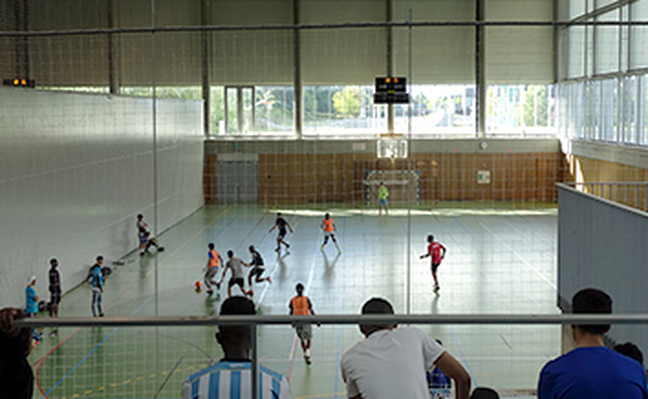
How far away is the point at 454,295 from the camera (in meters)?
16.1

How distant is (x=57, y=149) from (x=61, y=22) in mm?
2742

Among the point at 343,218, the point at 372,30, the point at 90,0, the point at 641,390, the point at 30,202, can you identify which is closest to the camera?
the point at 641,390

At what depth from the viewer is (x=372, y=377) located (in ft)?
12.0

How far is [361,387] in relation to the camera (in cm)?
368

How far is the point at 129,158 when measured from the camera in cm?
2183

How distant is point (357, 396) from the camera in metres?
3.71

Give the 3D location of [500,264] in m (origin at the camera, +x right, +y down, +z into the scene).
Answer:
(4.06, 1.49, 19.57)

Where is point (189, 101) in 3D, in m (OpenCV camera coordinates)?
(-4.30, -3.13, 27.51)

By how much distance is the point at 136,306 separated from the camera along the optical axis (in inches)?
639

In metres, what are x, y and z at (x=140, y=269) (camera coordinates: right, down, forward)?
(-4.21, 1.62, 19.70)

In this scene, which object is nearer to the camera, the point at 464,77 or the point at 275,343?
the point at 275,343

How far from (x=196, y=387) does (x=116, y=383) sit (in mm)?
9108

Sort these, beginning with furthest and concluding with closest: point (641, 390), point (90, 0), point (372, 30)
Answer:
point (372, 30)
point (90, 0)
point (641, 390)

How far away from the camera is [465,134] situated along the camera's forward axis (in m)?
29.4

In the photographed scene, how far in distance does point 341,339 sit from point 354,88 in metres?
18.7

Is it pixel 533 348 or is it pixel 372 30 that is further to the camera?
pixel 372 30

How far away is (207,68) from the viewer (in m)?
28.4

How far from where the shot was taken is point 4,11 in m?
14.8

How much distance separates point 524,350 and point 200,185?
17.6 m

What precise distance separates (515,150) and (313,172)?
7.25m

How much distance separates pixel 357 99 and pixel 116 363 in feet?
66.0

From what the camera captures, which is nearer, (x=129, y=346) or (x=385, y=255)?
(x=129, y=346)
